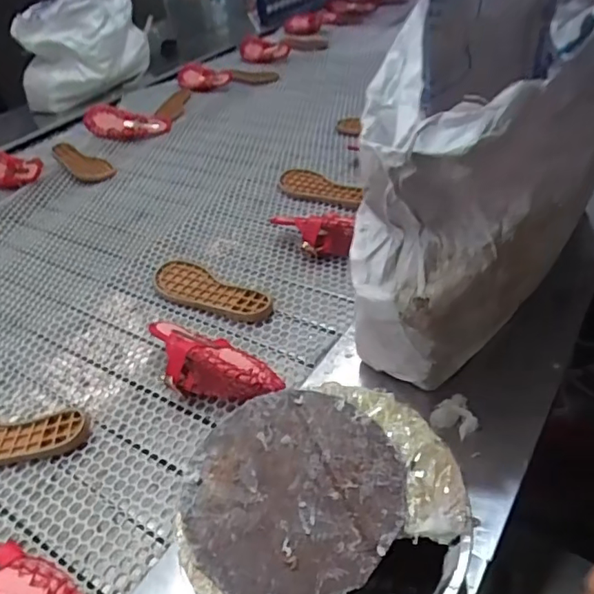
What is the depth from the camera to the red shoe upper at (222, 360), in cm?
67.8
